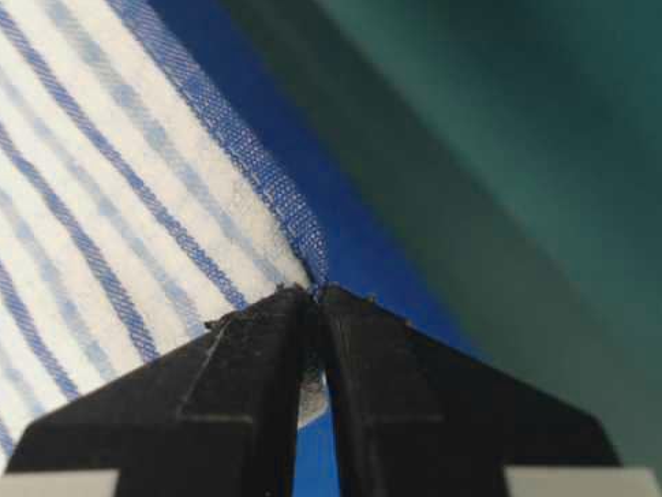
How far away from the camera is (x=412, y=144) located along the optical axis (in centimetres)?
32.4

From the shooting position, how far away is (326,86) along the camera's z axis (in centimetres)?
33.3

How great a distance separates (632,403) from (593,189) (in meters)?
0.078

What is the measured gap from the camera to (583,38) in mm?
296

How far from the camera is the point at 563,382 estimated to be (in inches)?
12.69

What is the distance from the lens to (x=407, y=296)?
33.2 cm

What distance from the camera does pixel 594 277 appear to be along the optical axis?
0.311 meters

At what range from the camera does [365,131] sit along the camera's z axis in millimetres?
331

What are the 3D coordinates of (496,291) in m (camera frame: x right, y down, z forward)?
(0.060, 0.016, 0.323)

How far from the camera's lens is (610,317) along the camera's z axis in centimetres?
31.2

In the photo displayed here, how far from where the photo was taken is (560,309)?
0.317m

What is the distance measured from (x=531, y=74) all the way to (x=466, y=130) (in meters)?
0.029

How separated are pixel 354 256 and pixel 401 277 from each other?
20 mm

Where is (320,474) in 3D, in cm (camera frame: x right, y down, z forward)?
(-0.4, 7.8, 30.6)

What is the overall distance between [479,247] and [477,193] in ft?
0.066

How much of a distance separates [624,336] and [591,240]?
36 millimetres

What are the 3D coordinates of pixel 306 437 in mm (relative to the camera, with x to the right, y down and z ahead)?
(-9, 66, 308)

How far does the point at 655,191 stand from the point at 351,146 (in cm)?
10.8
